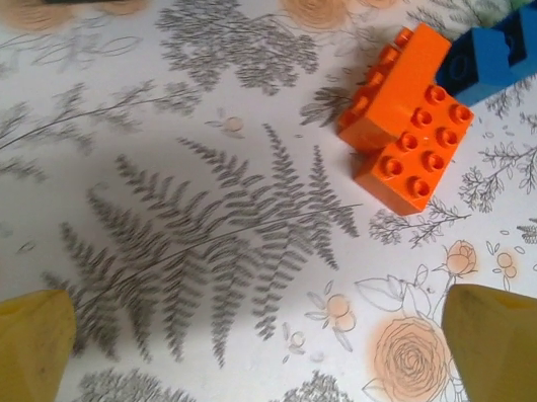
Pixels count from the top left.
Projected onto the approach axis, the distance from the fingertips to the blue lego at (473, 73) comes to 129 mm.
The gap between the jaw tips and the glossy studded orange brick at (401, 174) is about 116 mm.
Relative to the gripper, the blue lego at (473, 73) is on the right.
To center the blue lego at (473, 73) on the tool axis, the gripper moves 111 mm right and 25 mm up.
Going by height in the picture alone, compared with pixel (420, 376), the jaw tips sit higher.
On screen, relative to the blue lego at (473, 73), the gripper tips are lower.
